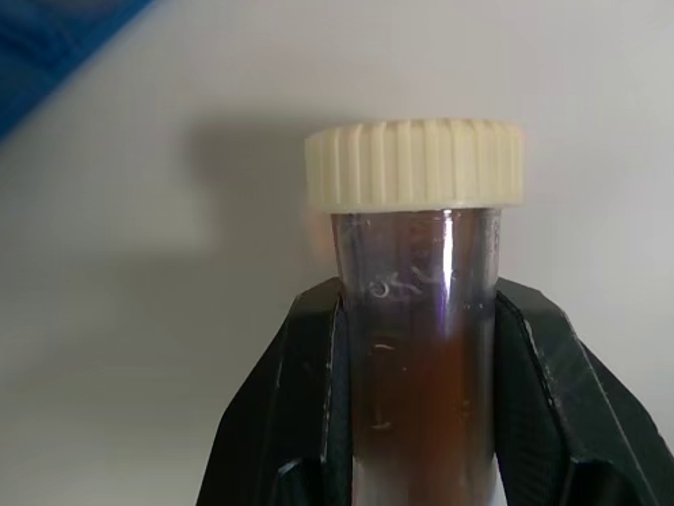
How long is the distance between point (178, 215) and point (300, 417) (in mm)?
64

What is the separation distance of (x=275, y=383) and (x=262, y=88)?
2.62 inches

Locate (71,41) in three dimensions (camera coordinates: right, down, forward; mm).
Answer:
(-51, -41, 105)

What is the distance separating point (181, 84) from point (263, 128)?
19mm

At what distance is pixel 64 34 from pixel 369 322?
80 mm

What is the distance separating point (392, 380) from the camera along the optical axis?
3.09 inches

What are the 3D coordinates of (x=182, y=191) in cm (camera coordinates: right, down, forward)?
(-3.2, -1.3, 11.4)

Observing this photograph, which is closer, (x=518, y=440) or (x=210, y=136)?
(x=518, y=440)

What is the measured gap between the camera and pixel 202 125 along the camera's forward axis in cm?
11.3

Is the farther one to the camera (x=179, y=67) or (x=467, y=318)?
(x=179, y=67)

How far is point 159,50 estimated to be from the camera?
11.2 cm

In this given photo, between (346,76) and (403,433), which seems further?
(346,76)

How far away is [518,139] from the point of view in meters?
0.081

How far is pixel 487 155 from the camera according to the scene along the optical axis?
0.245ft

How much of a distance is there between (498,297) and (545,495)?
0.030 metres

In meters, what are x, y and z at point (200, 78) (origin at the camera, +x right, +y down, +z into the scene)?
(-0.028, -0.036, 0.112)

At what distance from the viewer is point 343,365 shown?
0.254ft

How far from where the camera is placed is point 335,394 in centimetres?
6.9

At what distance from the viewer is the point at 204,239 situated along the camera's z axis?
0.376ft

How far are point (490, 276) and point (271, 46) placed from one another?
0.066 m

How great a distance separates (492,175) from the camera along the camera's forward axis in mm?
76
